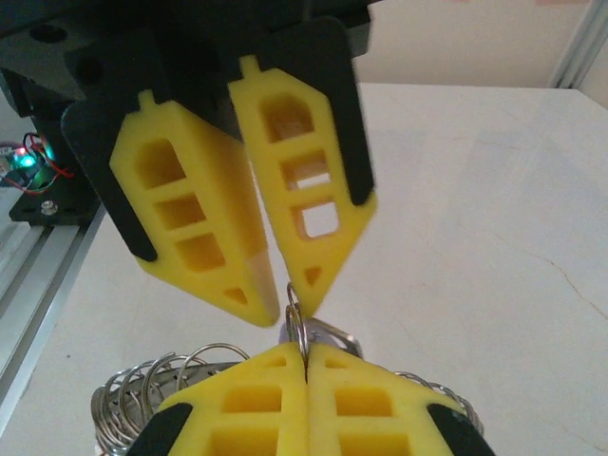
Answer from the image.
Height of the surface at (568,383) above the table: 0.0 cm
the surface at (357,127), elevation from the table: 20.1 cm
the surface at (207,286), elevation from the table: 16.3 cm
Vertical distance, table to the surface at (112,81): 20.6 cm
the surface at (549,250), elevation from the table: 0.0 cm
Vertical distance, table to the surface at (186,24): 21.4 cm
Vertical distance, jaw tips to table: 15.0 cm
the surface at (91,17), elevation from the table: 21.6 cm
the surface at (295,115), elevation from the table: 20.0 cm
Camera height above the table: 23.8 cm
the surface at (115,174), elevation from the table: 18.8 cm
